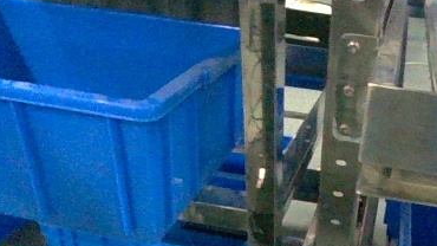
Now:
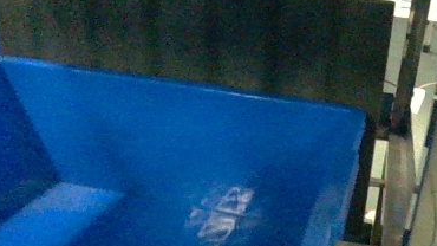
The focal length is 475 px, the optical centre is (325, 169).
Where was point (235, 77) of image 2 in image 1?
[170, 9]
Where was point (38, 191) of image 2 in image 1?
hidden
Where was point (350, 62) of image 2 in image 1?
out of view
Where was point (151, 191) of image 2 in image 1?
hidden
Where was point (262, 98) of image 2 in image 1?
[188, 24]
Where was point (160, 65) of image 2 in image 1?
[114, 1]
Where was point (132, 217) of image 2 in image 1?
hidden
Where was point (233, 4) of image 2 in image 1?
out of view
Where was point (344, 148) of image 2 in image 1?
[236, 48]
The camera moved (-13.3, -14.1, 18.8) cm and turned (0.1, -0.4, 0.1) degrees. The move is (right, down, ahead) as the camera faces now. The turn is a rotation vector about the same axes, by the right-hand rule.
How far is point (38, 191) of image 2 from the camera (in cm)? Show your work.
Same point in image 1: hidden, so can't triangulate
Depth by eye: about 62.3 cm
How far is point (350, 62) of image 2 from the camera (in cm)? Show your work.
Same point in image 1: out of view, so can't triangulate
Depth by eye: about 52.1 cm
